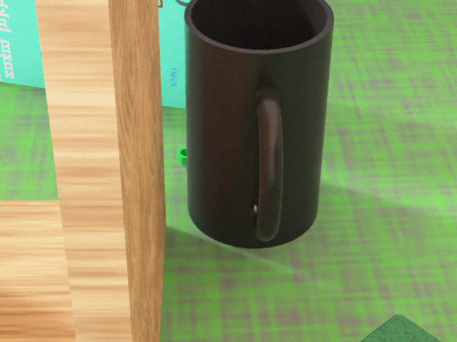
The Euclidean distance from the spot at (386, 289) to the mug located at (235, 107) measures 112 mm.
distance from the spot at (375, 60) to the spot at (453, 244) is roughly 172 mm
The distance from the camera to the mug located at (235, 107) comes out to 435 mm.
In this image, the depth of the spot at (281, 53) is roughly 417 mm.
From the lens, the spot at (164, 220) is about 480 mm away.
